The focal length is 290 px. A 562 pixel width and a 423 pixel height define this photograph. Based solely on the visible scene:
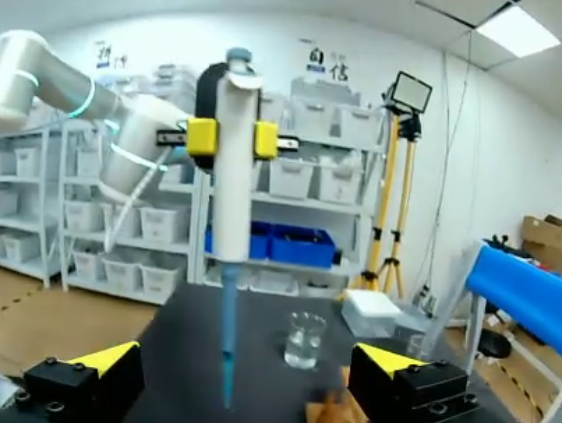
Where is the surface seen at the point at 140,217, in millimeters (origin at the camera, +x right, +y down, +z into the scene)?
(-1016, 24, 1966)

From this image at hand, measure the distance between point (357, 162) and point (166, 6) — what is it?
224.5 centimetres

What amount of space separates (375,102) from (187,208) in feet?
5.914

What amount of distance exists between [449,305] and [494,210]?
2887 mm

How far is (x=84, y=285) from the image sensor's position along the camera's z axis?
194.5 centimetres

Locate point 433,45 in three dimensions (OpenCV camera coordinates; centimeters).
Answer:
(152.6, -165.8, 228.4)

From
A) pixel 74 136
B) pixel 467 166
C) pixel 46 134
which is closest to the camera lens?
pixel 46 134

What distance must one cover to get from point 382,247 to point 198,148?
244.4cm

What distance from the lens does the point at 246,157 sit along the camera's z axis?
186mm

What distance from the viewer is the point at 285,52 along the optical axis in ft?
7.506

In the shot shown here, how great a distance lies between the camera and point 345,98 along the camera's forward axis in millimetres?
2344

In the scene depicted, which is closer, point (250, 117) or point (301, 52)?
point (250, 117)

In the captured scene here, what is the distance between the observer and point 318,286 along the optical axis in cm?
227.3

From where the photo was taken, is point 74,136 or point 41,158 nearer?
point 41,158

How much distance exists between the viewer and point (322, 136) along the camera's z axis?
1880 millimetres

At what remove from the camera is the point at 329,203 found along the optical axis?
187.7cm

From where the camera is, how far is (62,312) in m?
1.619

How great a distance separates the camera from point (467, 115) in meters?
2.389

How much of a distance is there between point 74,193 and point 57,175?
273 millimetres

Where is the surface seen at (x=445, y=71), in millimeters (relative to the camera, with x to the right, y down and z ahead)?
(1637, -1398, 2335)

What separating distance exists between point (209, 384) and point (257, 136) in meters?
0.378

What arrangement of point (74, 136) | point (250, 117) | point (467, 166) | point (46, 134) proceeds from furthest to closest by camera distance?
point (467, 166) > point (74, 136) > point (46, 134) > point (250, 117)

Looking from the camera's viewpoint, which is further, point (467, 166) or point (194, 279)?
point (467, 166)
